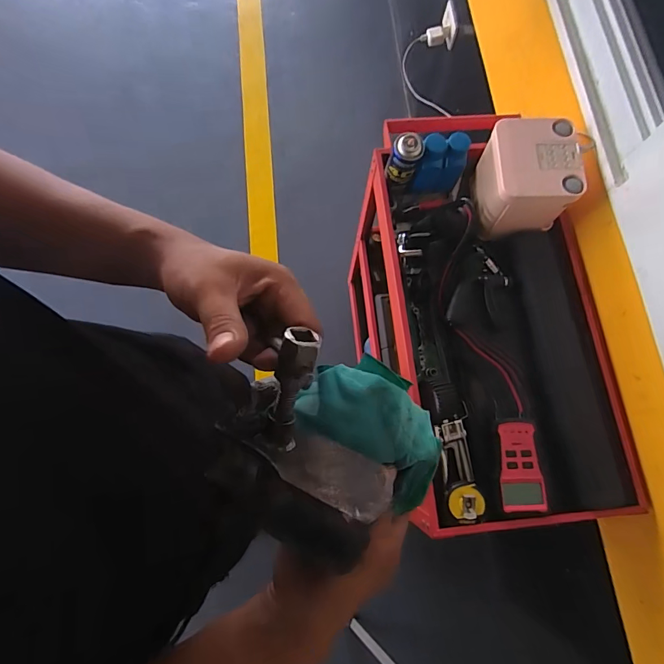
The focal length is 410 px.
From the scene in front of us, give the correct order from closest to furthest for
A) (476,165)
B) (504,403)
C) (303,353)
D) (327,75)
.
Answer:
(303,353) < (504,403) < (476,165) < (327,75)

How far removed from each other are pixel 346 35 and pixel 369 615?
2266mm

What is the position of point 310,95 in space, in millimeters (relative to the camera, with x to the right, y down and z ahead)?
(-93, -1012, 1750)

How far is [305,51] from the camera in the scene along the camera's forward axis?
1832 millimetres

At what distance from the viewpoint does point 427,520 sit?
0.640 meters

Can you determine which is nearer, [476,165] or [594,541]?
[476,165]

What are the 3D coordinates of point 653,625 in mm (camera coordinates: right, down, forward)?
(518, 472, 658)

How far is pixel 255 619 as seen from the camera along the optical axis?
0.296 metres

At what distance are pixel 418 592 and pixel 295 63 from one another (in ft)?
6.819

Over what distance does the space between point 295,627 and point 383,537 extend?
0.087 meters

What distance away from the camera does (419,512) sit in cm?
65.7

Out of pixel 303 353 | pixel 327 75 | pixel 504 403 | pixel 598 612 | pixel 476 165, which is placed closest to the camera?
pixel 303 353

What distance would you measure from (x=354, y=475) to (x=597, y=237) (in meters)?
0.669

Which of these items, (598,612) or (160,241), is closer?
(160,241)

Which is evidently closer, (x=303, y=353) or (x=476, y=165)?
(x=303, y=353)

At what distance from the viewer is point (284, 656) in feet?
0.924

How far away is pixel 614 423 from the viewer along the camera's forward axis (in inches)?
26.39

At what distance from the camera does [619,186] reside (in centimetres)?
64.9

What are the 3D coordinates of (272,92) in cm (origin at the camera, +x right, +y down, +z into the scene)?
(-24.9, -101.1, 172.7)

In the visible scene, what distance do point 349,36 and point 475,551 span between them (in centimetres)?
209.5

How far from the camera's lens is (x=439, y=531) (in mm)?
620

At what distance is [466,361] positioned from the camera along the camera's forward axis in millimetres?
715

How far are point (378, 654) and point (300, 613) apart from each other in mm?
1073
